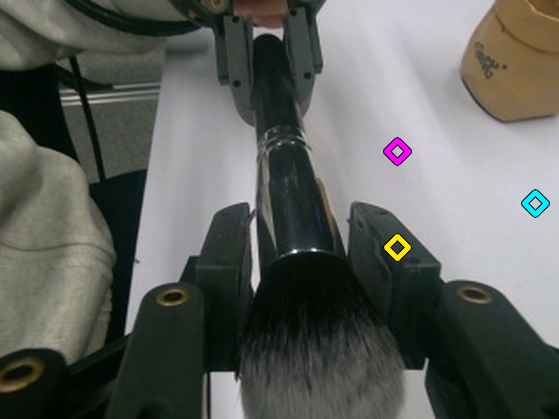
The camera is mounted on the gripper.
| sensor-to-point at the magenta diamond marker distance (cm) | 26.5 |
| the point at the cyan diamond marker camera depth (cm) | 24.0 |
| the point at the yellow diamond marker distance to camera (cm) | 7.7 |
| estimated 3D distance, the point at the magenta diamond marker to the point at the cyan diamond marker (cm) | 8.9 |
